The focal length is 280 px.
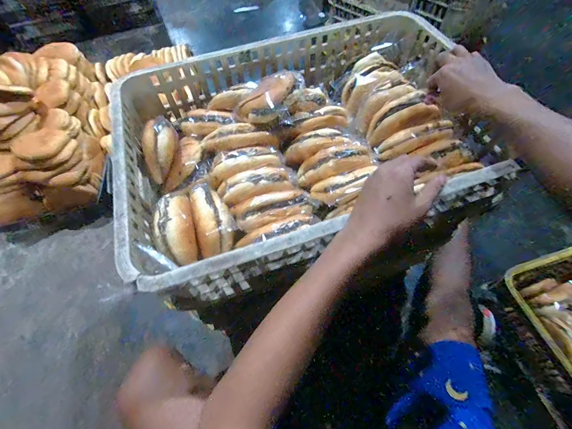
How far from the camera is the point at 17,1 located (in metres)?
1.330

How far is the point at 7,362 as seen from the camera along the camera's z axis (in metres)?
0.750

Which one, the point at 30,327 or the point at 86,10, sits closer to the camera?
the point at 30,327

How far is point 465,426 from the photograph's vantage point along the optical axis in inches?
18.43

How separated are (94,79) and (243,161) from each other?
1.179 meters

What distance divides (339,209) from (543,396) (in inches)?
26.04

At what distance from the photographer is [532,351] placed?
65.9cm

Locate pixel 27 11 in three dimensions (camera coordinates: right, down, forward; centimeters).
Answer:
(-135.6, -106.5, 136.9)

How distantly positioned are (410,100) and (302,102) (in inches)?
7.69

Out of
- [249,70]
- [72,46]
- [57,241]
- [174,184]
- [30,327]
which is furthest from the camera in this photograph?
[72,46]

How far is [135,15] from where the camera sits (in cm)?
152.6

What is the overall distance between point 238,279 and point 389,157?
1.140ft

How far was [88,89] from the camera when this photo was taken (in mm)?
1091

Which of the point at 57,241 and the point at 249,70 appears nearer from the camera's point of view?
the point at 249,70

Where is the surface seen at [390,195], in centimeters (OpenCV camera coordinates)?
(10.5, -1.9, 28.1)

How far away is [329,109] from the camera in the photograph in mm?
525

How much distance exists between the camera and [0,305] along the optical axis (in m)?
0.827

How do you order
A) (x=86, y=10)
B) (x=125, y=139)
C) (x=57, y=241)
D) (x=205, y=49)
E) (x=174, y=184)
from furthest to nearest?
(x=205, y=49) → (x=86, y=10) → (x=57, y=241) → (x=174, y=184) → (x=125, y=139)

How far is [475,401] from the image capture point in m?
0.502

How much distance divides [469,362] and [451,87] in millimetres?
499

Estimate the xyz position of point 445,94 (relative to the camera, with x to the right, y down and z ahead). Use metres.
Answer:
(0.250, -0.190, 0.441)

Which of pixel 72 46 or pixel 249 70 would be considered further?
pixel 72 46
